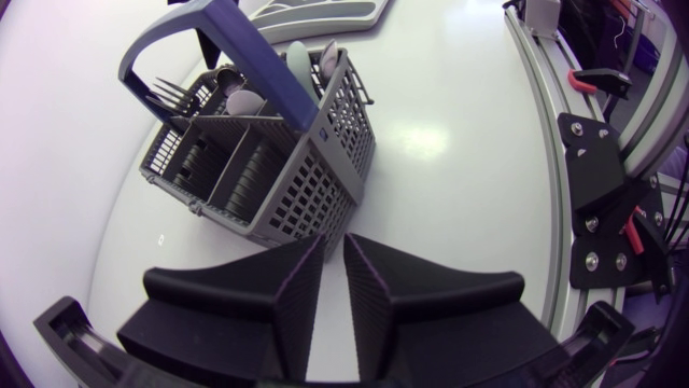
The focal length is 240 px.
The spoon seen at (242, 102) is at a depth of 176mm.
In the comparison between pixel (434, 60) and pixel (256, 65), the closer to the camera is pixel (256, 65).
For pixel (197, 264) versus pixel (481, 241), closer to the camera is pixel (481, 241).
The distance separating the spoon seen at (242, 102) and pixel (281, 149) is roughly 49mm.
The distance from the camera to pixel (281, 149) is 194mm.
